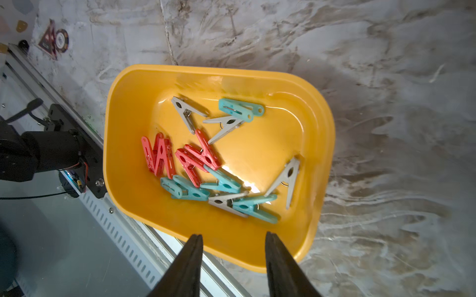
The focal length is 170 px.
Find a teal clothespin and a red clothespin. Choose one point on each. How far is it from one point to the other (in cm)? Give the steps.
Teal clothespin: at (235, 107), depth ≈ 19.4 cm
Red clothespin: at (159, 157), depth ≈ 24.4 cm
Difference across the image ≈ 12.4 cm
Depth difference = 24.4 − 19.4 = 5.0 cm
Total distance = √(difference across the image² + depth difference²) = √(12.4² + 5.0²) = 13.4 cm
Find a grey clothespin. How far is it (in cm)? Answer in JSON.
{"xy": [184, 108], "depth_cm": 22.5}
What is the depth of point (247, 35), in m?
0.205
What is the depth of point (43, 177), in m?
0.372
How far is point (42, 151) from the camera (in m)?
0.259
